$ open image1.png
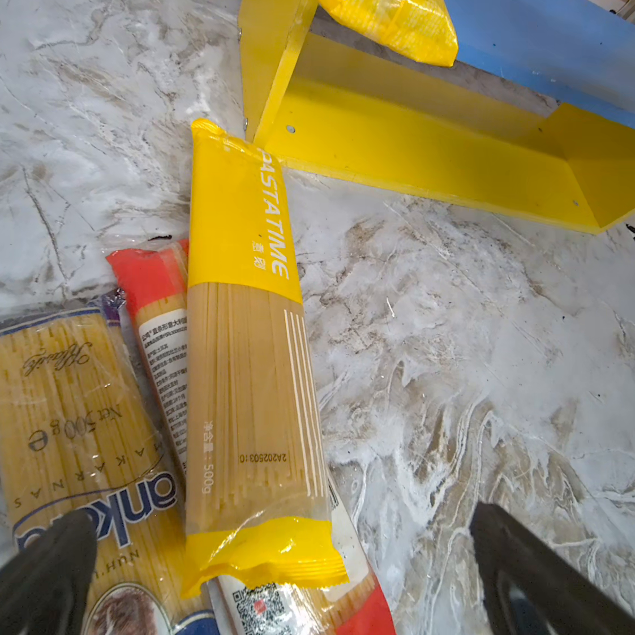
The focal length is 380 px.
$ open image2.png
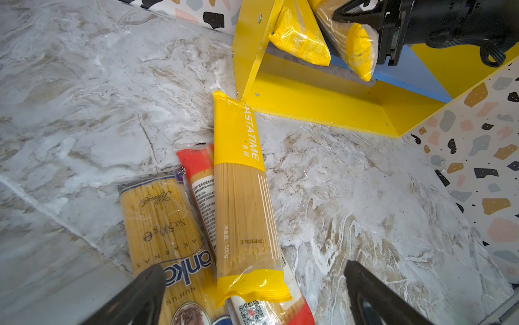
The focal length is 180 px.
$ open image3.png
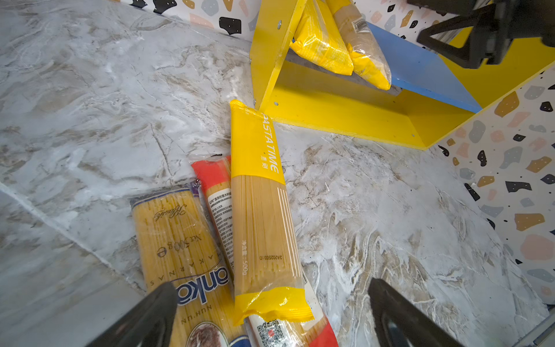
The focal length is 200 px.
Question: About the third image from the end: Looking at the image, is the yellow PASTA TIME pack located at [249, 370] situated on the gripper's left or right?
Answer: left

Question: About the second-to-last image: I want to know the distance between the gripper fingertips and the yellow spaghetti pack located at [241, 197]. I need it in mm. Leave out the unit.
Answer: 143

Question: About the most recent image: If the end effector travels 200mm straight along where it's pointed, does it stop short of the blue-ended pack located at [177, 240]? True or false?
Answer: False.

